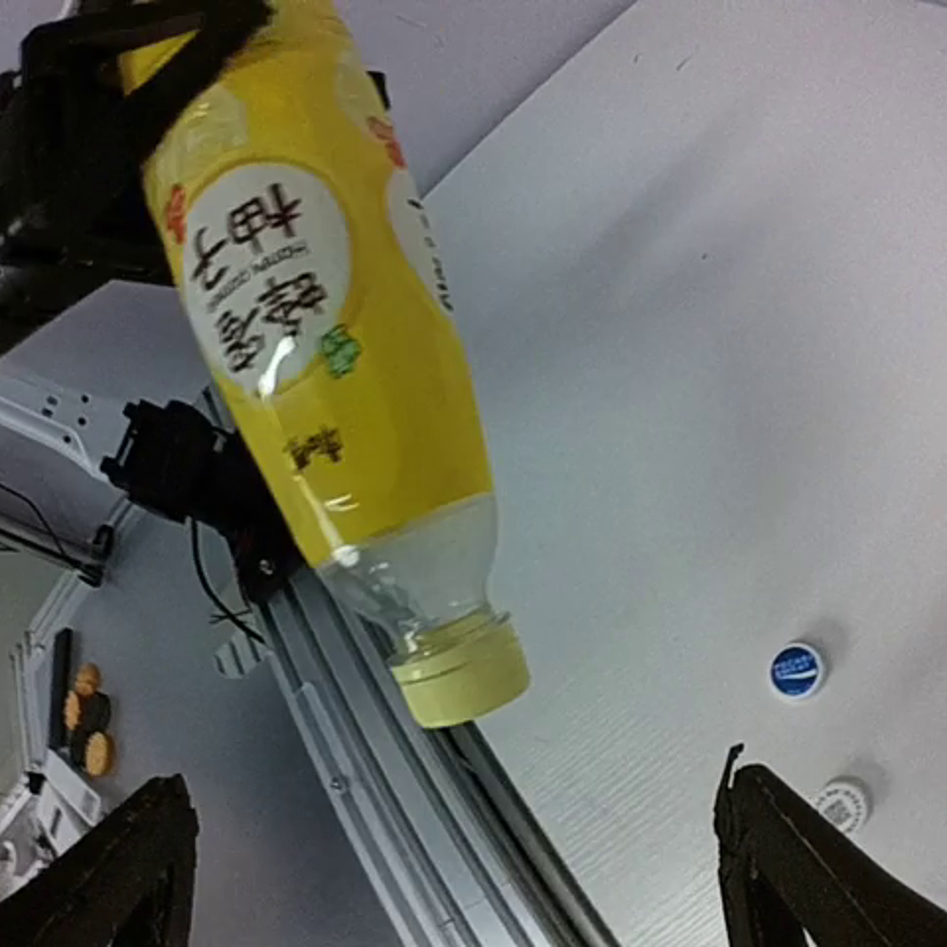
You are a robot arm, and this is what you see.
(1) Suppose you skip the blue cap @ column 798, row 669 except when it is farther from the camera than the yellow cap @ column 468, row 671. Do you skip the blue cap @ column 798, row 669?
Solution: no
(2) After trading the spots of the blue cap @ column 798, row 669 and the yellow bottle @ column 285, row 206, which way would the yellow bottle @ column 285, row 206 have moved in the picture, right or left?
Solution: right
(3) Suppose the blue cap @ column 798, row 669 is dragged straight away from the yellow bottle @ column 285, row 206. Which way does it move in the camera's view, left or right?
Solution: right
(4) Suppose scene points in front of the lens get negative z values. Which object's z is the minimum of the two, the yellow bottle @ column 285, row 206 or the blue cap @ column 798, row 669?
Solution: the blue cap
